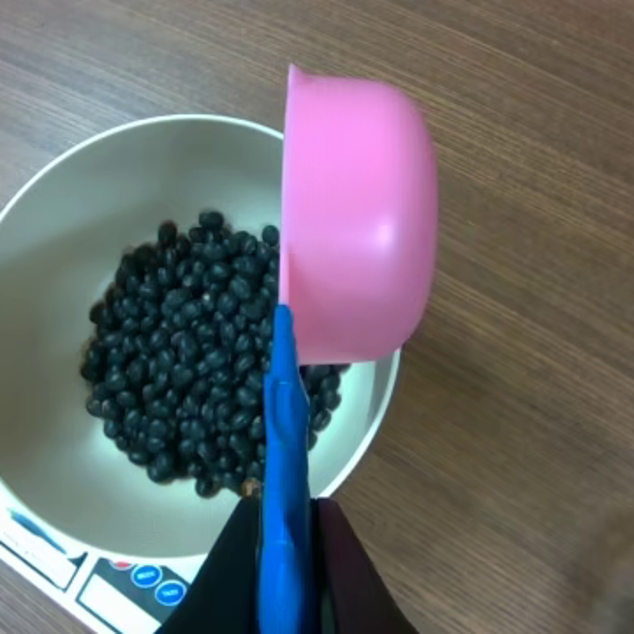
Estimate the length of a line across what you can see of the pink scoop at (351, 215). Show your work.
True span ≈ 3.6 cm
Edge pixels: (281, 214), (435, 217)
Apparent span = √((435 − 281)² + (217 − 214)²) = 154 px
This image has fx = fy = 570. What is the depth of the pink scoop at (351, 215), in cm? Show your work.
Distance = focal length × true span / apparent span = 570 × 3.6 / 154 = 13.3 cm
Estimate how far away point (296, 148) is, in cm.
13.1
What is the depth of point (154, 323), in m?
0.260
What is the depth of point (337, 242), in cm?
12.8
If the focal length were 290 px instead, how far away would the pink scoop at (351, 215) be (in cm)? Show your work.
Distance = focal length × true span / apparent span = 290 × 3.6 / 154 = 6.8 cm
